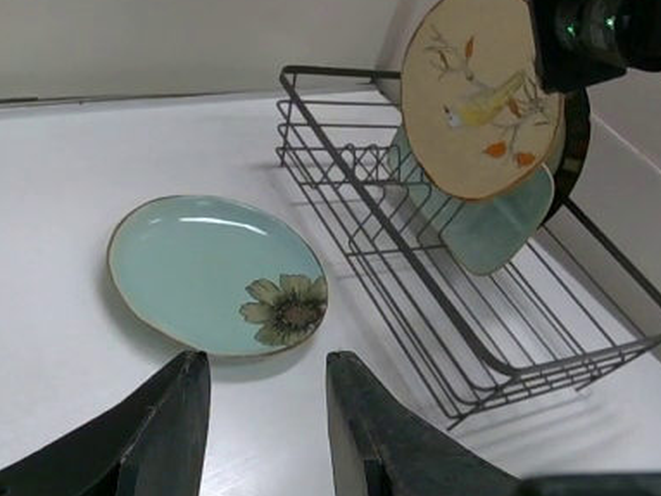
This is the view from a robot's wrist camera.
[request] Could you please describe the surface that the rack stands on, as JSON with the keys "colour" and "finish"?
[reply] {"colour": "white", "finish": "smooth"}
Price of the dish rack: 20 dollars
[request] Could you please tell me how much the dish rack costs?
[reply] 20 dollars
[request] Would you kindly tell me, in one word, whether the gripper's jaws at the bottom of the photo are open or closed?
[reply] Open
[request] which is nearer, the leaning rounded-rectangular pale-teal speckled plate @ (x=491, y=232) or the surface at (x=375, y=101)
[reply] leaning rounded-rectangular pale-teal speckled plate @ (x=491, y=232)
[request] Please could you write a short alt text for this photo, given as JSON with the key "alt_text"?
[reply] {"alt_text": "A robot gripper facing a teal plate with a flower design, beside a dark wire rack holding more plates"}
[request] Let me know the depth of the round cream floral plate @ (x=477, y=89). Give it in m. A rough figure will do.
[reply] 0.64
